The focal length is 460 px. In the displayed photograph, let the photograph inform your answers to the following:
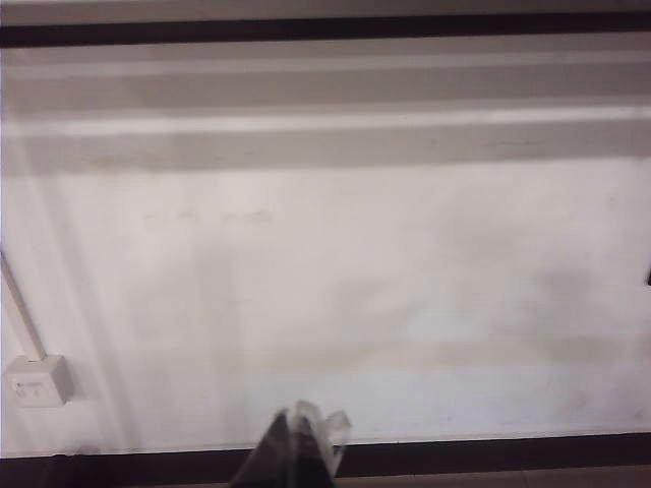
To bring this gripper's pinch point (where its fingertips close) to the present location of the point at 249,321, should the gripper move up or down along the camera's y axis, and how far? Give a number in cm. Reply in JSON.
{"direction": "down", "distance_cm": 10.0}

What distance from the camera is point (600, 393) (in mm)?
960

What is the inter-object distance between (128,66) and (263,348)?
0.52 metres

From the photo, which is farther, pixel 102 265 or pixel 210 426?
pixel 210 426

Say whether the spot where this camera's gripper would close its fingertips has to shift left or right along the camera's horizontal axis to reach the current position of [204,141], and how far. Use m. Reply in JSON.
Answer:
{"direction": "left", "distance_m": 0.178}

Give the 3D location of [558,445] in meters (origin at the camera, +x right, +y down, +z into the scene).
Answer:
(0.500, 0.447, 1.032)

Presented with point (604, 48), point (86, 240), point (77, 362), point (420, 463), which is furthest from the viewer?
point (420, 463)

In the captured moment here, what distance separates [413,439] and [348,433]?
0.14m

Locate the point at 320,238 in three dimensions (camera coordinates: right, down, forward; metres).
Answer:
(-0.022, -0.011, 0.753)

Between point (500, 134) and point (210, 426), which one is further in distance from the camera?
point (210, 426)

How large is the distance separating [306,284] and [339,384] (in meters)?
0.25

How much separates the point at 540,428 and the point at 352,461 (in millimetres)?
417

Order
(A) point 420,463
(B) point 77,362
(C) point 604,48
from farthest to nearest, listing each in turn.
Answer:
(A) point 420,463 → (B) point 77,362 → (C) point 604,48

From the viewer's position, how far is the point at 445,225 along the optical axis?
0.75 metres

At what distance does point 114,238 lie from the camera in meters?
0.74

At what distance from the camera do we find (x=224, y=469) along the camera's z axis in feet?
3.41

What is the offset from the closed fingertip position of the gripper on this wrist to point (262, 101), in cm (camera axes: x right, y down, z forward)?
(-9.0, -24.0, 55.2)

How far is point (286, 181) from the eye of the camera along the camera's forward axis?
2.309 feet

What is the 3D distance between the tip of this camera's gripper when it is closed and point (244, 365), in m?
0.83

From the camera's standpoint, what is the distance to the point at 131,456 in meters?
1.01

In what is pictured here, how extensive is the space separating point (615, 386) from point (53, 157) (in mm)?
1106

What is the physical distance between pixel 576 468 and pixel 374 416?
0.51m

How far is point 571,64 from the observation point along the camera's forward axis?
636 mm

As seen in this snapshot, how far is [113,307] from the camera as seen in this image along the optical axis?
31.83 inches

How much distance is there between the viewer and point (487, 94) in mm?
651

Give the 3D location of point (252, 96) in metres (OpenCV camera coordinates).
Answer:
(-0.113, -0.208, 0.643)
